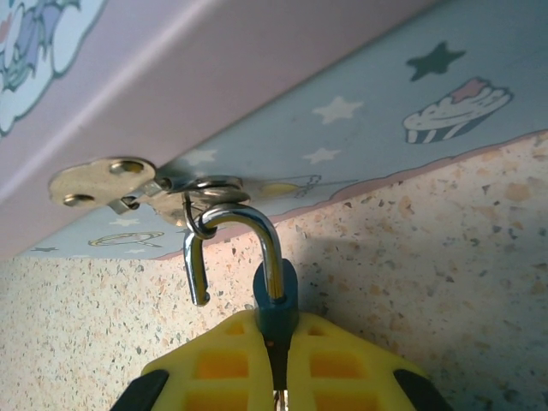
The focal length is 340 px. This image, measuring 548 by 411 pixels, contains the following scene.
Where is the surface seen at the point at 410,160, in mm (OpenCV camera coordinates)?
(30, -11, 73)

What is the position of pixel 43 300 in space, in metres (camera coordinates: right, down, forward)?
(-0.160, 0.063, 0.228)

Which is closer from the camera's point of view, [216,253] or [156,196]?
[156,196]

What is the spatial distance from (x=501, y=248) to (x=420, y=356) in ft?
0.10

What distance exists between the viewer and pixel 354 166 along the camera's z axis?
0.234 feet

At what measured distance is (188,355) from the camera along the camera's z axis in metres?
0.07

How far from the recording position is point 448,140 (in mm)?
65

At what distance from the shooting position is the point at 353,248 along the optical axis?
0.10 m

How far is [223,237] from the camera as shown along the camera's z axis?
0.12 metres

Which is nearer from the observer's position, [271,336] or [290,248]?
[271,336]

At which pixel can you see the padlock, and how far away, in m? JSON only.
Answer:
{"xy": [276, 306], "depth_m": 0.080}

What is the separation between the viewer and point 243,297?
4.61 inches

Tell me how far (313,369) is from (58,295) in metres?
0.21

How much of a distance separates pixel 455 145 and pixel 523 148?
0.062 feet

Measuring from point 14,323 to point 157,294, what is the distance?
0.19 metres

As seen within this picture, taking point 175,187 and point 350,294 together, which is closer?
point 175,187

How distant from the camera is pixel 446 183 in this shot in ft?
0.27

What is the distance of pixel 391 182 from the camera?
8.9 cm
